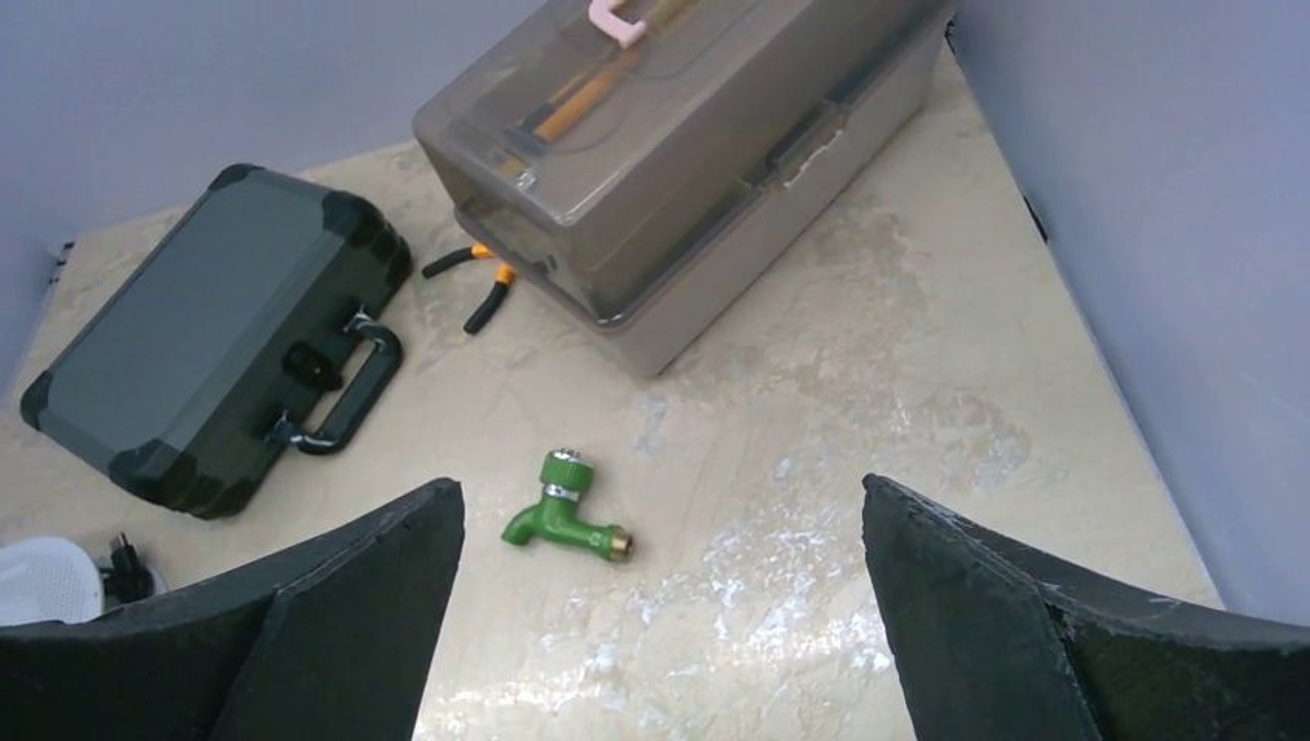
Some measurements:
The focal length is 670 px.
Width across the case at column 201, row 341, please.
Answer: 31.4 centimetres
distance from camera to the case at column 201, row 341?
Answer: 58.6 centimetres
